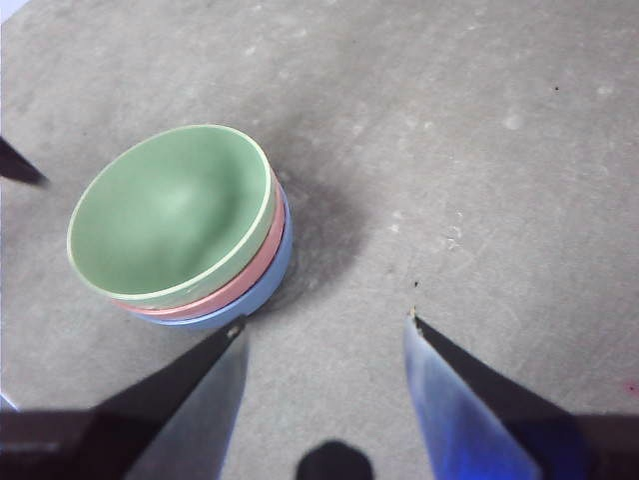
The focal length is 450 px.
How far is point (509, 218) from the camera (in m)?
0.377
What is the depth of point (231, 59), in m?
0.552
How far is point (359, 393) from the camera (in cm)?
33.8
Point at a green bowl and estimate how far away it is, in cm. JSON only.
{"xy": [172, 220], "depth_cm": 40.1}
